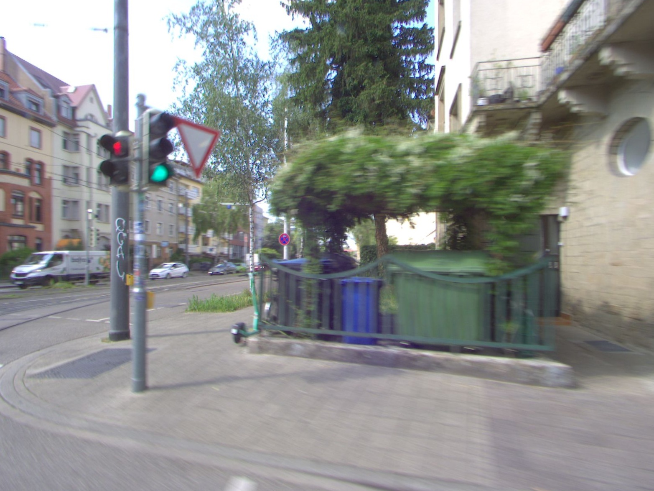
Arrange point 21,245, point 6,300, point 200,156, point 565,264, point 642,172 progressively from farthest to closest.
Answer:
point 21,245 > point 6,300 > point 565,264 > point 642,172 > point 200,156

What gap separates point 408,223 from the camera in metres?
9.11

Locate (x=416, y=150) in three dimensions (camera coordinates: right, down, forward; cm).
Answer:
(118, -120, 548)

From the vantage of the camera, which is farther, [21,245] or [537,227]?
[21,245]

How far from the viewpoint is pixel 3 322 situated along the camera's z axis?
962 cm

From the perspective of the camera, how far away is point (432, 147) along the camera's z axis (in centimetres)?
547

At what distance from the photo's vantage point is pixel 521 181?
4934mm

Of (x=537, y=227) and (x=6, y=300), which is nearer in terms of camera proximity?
(x=537, y=227)

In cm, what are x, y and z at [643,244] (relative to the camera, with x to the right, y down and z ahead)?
(486, -1, 646)

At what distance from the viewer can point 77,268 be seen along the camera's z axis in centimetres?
2590

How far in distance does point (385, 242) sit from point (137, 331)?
13.3 metres

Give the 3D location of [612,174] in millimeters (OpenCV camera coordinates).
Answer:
(5043, -1201, 7435)

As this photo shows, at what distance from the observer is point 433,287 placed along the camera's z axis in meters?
5.41

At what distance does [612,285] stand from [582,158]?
2688 mm

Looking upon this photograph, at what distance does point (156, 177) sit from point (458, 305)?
3.94m

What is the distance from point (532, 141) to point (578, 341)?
4075mm

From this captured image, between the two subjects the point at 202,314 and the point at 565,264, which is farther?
the point at 202,314

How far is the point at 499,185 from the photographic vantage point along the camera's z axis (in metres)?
4.98

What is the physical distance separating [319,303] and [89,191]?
1762 inches

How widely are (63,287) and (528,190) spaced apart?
23679 mm

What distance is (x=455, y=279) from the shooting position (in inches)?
207

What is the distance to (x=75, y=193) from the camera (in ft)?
139

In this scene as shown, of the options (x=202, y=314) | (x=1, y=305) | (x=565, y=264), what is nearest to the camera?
(x=565, y=264)
